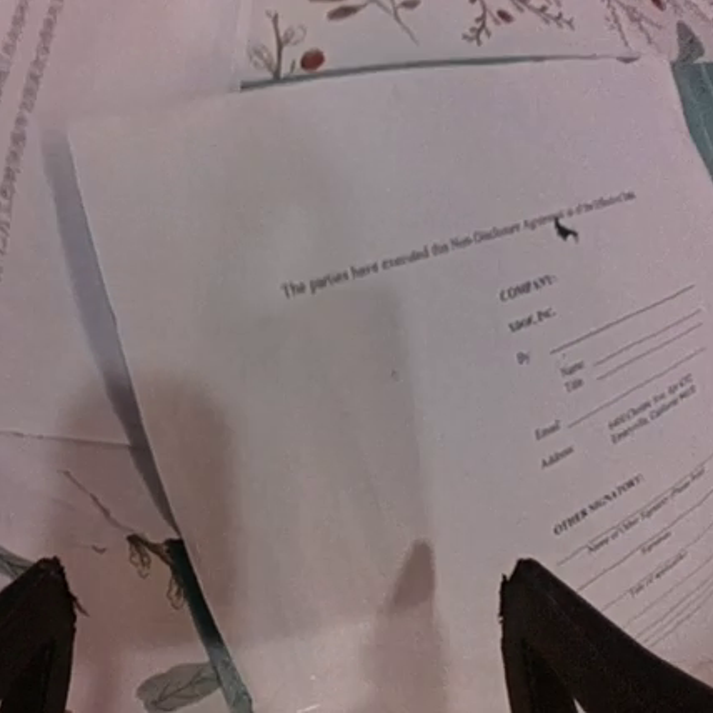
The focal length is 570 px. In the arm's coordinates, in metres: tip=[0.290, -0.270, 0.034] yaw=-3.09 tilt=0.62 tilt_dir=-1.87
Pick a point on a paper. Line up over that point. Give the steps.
Paper: at (440, 342)
Spot straight below the gripper: (256, 554)
Gap right in the picture ≈ 0.046 m
Gap up in the picture ≈ 0.050 m
Picture right, in the arm's axes = (cos(yaw), sin(yaw)) = (cos(-3.09), sin(-3.09)) = (-0.999, -0.052)
Picture up, in the arm's axes = (-sin(yaw), cos(yaw)) = (0.052, -0.999)
Move = gap right × picture right + gap up × picture up = 0.046 × (-0.999, -0.052) + 0.050 × (0.052, -0.999) = (-0.043, -0.052) m
Goal = tip + move = (0.290, -0.270) + (-0.043, -0.052) = (0.247, -0.322) m
Length of the move = √((-0.043)² + (-0.052)²) = 0.067 m
Lined up to begin with (within 0.02 m)? 0.067 ≥ 0.02, so no
